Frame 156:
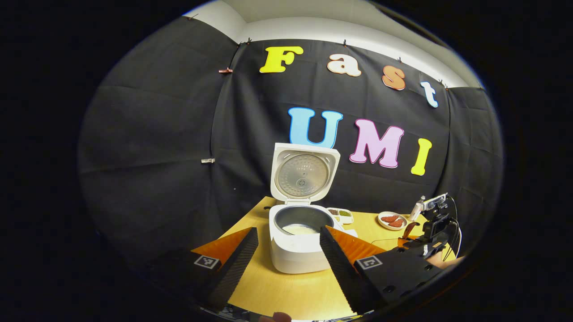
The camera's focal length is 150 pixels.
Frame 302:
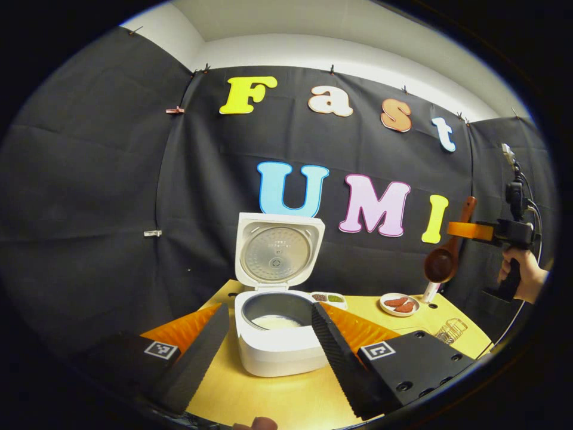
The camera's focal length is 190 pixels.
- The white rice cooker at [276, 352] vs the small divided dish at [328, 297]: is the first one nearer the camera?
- Yes.
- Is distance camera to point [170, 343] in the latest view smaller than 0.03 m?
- No.
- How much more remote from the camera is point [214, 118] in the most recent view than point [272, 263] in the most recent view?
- Roughly 0.29 m.
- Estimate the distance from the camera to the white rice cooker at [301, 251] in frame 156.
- Roughly 0.27 m.
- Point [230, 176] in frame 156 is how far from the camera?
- Roughly 0.94 m.
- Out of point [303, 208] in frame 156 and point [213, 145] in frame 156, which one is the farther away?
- Point [213, 145] in frame 156.
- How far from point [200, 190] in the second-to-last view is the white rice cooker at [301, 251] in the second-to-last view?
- Roughly 0.82 m.
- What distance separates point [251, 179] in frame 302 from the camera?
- Roughly 0.86 m.
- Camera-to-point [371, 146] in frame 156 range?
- Roughly 0.77 m.
